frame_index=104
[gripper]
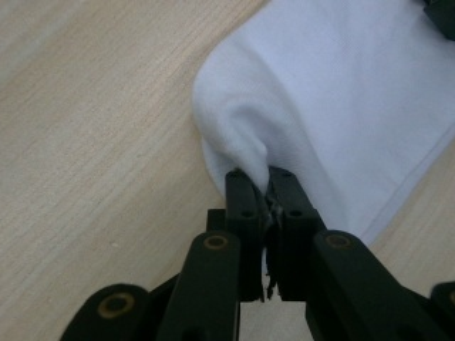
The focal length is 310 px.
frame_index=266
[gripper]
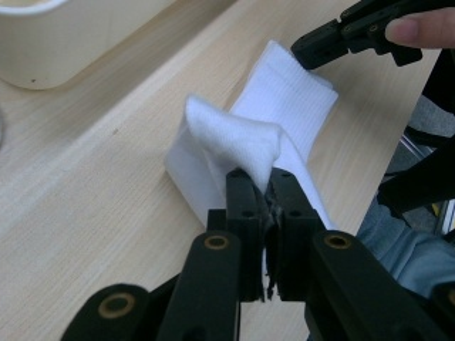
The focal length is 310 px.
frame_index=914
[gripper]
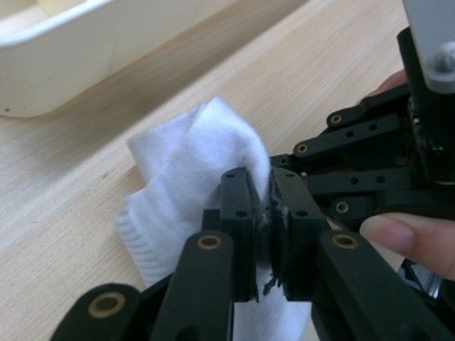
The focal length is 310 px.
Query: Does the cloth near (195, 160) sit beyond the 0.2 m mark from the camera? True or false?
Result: false
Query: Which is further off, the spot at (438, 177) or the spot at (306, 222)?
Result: spot at (438, 177)
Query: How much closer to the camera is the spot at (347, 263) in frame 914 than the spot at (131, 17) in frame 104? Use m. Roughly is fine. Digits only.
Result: 0.05
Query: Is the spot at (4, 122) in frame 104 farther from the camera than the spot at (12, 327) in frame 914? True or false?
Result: false
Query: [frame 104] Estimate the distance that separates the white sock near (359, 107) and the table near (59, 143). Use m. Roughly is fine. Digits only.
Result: 0.11
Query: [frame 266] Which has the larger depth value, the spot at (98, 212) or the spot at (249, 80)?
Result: spot at (249, 80)
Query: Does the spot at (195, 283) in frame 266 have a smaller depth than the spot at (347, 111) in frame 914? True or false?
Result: true
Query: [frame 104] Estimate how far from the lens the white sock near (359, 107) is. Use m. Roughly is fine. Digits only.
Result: 0.12
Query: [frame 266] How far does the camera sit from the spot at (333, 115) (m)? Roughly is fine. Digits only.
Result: 0.28
